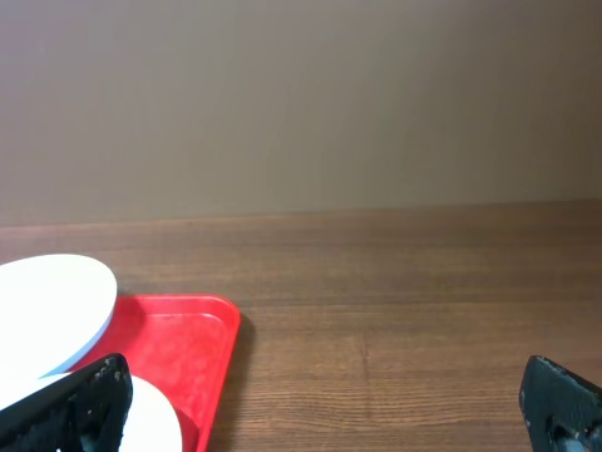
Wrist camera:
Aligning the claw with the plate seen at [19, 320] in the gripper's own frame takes 29cm to the left and 17cm down.
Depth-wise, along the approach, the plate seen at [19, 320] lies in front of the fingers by 24cm.
